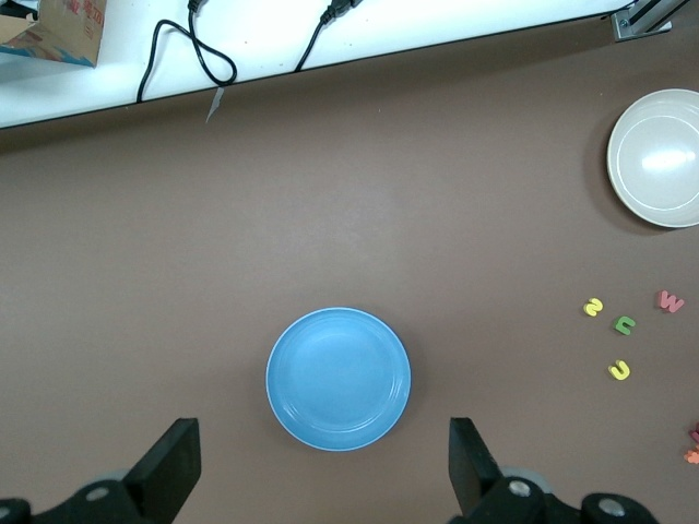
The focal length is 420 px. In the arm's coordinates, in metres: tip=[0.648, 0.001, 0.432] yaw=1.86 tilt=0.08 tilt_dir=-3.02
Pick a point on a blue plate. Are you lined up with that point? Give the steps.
Blue plate: pixel (340, 378)
Going straight down, the gripper lands at: (342, 308)
Error right in the image ≈ -0.007 m
Error up in the image ≈ -0.100 m
Image right, in the arm's axes = (cos(yaw), sin(yaw)) = (cos(1.86), sin(1.86)) = (-0.285, 0.958)
Image up, in the arm's axes = (-sin(yaw), cos(yaw)) = (-0.958, -0.285)
Move = error right × image right + error up × image up = -0.007 × (-0.285, 0.958) + (-0.100) × (-0.958, -0.285) = (0.098, 0.022) m
Target = tip + move = (0.648, 0.001) + (0.098, 0.022) = (0.746, 0.023) m
Distance to move = √(0.098² + 0.022²) = 0.100 m
Lined up (within 0.02 m)? 0.100 ≥ 0.02, so no
